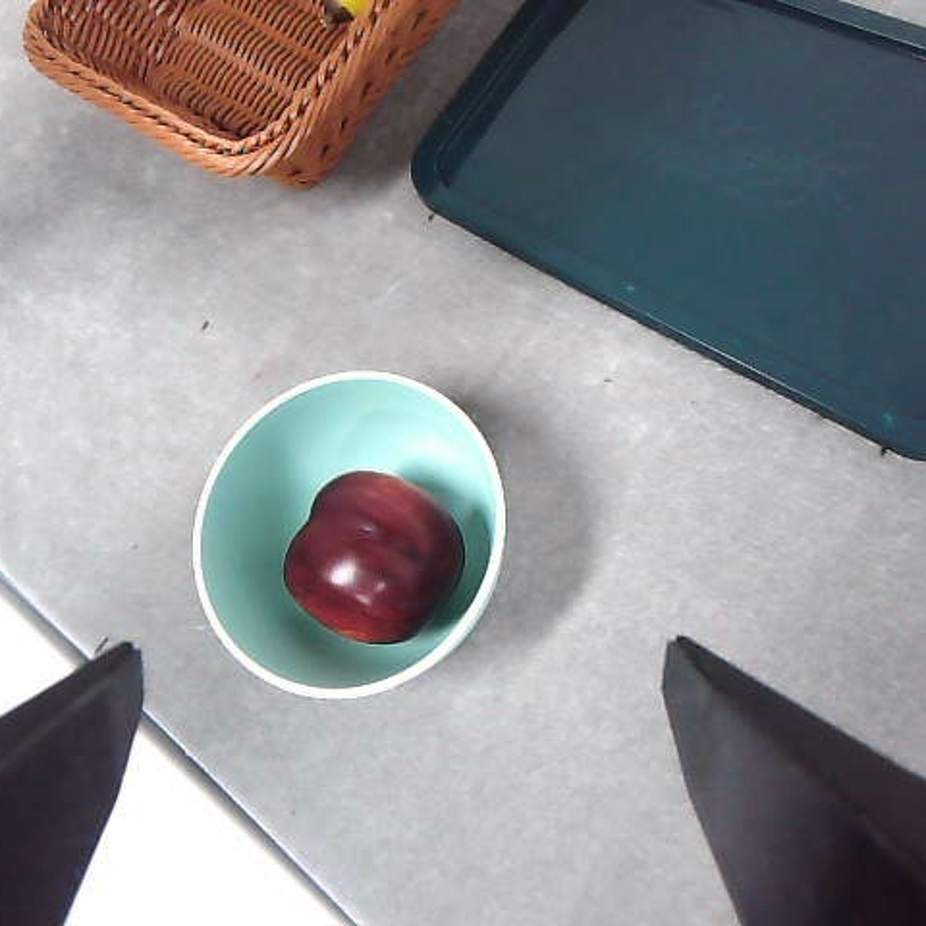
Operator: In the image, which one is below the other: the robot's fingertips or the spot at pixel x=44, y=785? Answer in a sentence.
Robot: In the image, the spot at pixel x=44, y=785 is below the robot's fingertips.
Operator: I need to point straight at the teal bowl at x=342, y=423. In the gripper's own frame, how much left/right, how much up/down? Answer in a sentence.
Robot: It's 25 mm to the left and 41 mm down.
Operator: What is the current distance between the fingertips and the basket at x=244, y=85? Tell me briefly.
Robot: Distance from the fingertips to the basket: 411 mm.
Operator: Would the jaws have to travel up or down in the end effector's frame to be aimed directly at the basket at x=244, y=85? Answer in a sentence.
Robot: In the end effector's frame, pointing straight at the basket at x=244, y=85 requires the gripper to move up.
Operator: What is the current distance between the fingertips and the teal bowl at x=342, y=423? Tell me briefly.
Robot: Distance from the fingertips to the teal bowl: 233 mm.
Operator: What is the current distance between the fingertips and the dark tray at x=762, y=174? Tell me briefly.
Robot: Distance from the fingertips to the dark tray: 316 mm.
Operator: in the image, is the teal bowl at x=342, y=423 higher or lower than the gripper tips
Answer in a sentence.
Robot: In the image, the teal bowl at x=342, y=423 appears higher than the gripper tips.
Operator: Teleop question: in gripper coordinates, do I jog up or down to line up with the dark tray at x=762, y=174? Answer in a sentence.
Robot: For pointing at the dark tray at x=762, y=174, the required vertical shift in the gripper frame is up.
